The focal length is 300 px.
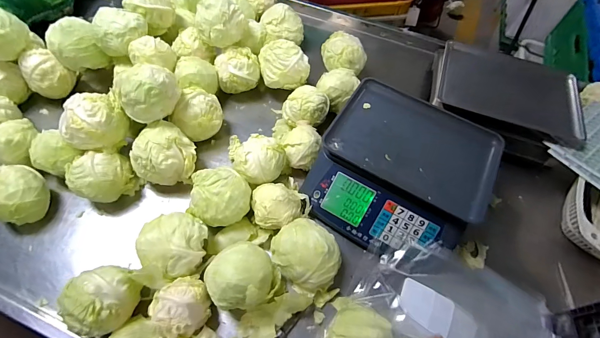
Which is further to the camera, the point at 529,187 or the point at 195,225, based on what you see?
the point at 529,187

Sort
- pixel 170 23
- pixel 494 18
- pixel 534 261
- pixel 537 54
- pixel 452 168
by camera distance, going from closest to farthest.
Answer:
pixel 452 168, pixel 534 261, pixel 170 23, pixel 537 54, pixel 494 18

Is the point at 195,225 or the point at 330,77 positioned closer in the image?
the point at 195,225

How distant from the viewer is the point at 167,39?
2.764 ft

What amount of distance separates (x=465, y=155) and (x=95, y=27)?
2.839ft

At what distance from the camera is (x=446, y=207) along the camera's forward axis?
0.58 meters

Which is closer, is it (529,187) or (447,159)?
(447,159)

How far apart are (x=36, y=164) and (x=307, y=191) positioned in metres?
0.55

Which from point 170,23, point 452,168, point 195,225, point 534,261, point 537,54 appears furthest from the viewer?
point 537,54

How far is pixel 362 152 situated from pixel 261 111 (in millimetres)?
331

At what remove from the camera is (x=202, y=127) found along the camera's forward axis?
694 millimetres

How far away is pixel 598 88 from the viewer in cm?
82.7

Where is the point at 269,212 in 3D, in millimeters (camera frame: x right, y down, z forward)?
(-61, 86, 604)

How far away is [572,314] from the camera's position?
1.819 ft

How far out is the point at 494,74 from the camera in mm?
785

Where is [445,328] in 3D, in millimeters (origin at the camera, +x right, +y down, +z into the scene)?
(262, 285, 546)

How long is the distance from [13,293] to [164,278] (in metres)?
0.29

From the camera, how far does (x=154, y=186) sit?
0.69m

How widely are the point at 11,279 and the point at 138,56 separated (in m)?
0.51

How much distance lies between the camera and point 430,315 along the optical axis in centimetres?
55.7

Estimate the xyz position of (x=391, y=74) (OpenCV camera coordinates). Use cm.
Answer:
(31.2, -32.2, 103.5)

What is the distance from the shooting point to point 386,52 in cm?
102.1

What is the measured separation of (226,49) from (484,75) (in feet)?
2.21
